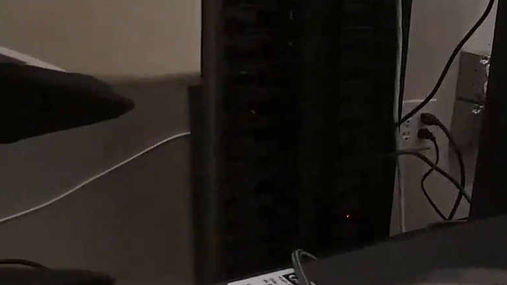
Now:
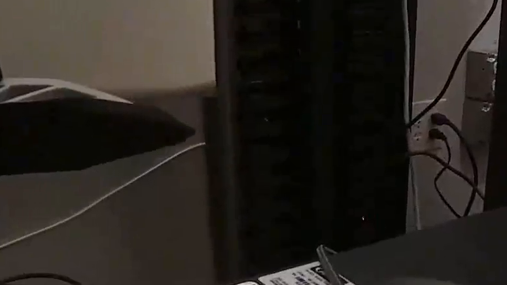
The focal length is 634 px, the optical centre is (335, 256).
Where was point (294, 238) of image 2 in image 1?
[274, 235]
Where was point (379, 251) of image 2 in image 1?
[358, 260]
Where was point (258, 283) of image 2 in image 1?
out of view
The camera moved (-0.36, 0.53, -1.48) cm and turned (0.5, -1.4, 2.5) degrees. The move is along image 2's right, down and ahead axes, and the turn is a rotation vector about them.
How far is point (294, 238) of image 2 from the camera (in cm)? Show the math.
Match in image 1: (274, 235)
Lens distortion: small
Without the rotation = (274, 235) rotated by (-0.5, 1.4, -2.5) degrees = (289, 243)
Disparity in x = 289 - 294 = -5 px, too small to triangulate
Depth: about 111.0 cm
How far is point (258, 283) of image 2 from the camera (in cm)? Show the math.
Match in image 1: out of view, so can't triangulate
Depth: about 25.7 cm
